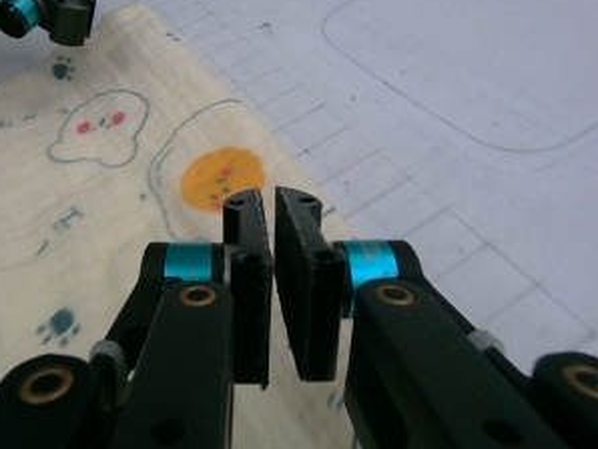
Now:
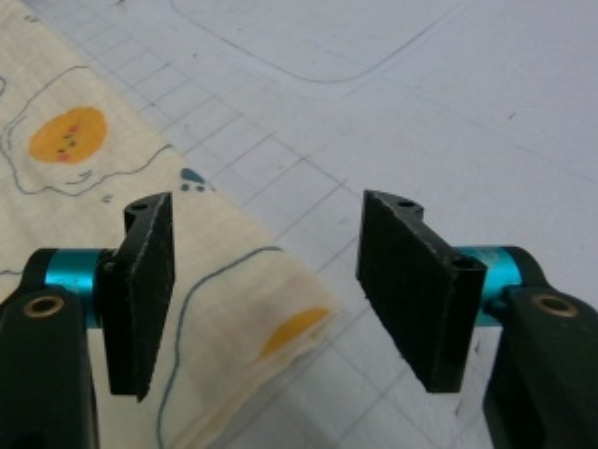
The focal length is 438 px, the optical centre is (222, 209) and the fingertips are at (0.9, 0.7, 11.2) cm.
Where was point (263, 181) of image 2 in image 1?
[440, 265]
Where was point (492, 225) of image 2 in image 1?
out of view
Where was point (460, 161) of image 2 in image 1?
out of view
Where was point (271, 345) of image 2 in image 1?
out of view
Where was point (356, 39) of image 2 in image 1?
[547, 99]
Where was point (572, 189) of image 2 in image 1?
out of view
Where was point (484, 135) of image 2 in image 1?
out of view
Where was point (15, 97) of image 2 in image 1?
[160, 124]
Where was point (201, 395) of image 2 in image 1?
out of view
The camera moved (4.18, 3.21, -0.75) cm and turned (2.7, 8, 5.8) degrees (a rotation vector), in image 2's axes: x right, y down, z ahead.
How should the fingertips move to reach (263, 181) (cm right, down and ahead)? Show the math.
Match in image 1: (440, 265)
Lens distortion: small
Without the rotation = (440, 265) rotated by (-2.7, -8, -5.8) degrees = (375, 264)
Shift in x = 375 − 263 = 112 px
Pixels from centre = 375 − 222 = 153 px
Depth = (focal length × move right − pixels from centre × move ahead) ÷ shift = (438 × 4.18 − 153 × (-0.75)) ÷ 112 = (1830.84 − (-114.75)) ÷ 112 = 1945.59 ÷ 112 = 17.4 cm
Right of the camera = (x − centre x) × depth ÷ focal length = (263 − 222) × 17.4 ÷ 438 = 1.6 cm
Down from the camera = (y − centre y) × depth ÷ focal length = (181 − 209) × 17.4 ÷ 438 = -1.1 cm
Offset = (right, down, depth) − fingertips = (1.6, -1.1, 17.4) − (0.9, 0.7, 11.2) = (0.7, -1.8, 6.2) cm
Would closing now pinch that exact spot? no
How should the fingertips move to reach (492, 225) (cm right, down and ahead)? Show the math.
Match in image 1: out of view, so can't triangulate
Depth by eye ≈ 14.5 cm
Right of the camera = (x − centre x) × depth ÷ focal length = (492 − 222) × 14.5 ÷ 438 = 8.9 cm
Down from the camera = (y − centre y) × depth ÷ focal length = (225 − 209) × 14.5 ÷ 438 = 0.5 cm
Offset = (right, down, depth) − fingertips = (8.9, 0.5, 14.5) − (0.9, 0.7, 11.2) = (8.0, -0.2, 3.3) cm
Would closing now pinch that exact spot? no
